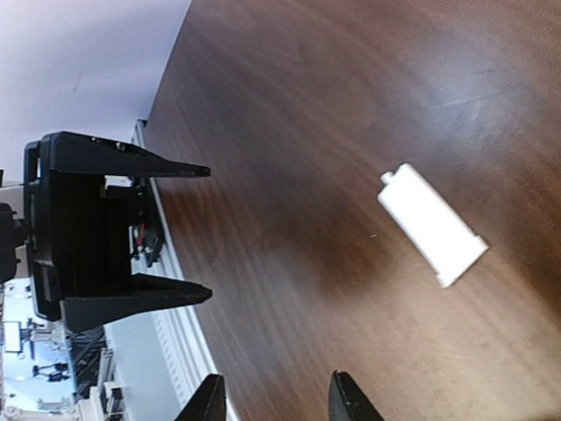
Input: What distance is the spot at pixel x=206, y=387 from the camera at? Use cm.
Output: 8.1 centimetres
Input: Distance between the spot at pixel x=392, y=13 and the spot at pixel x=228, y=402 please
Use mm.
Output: 345 millimetres
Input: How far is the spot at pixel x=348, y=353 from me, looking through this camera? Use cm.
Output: 18.9 centimetres
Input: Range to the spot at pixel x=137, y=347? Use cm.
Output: 54.1 centimetres
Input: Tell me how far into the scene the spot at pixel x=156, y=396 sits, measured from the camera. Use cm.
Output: 46.3 centimetres
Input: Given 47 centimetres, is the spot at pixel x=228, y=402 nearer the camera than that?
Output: Yes
